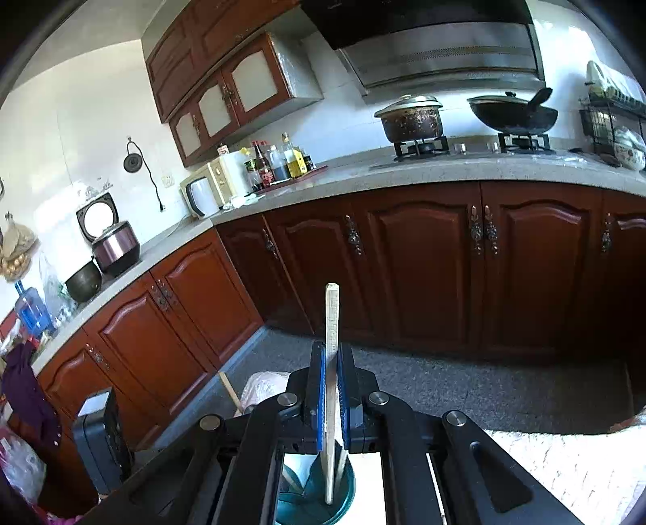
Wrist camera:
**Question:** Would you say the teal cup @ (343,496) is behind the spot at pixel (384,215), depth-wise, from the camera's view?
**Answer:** No

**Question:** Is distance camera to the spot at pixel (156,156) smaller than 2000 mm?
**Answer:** Yes

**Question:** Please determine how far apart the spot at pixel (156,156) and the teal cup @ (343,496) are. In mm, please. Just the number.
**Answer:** 1936

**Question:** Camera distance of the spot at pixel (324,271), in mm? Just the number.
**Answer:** 989

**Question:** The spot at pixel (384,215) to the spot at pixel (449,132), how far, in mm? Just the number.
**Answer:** 629

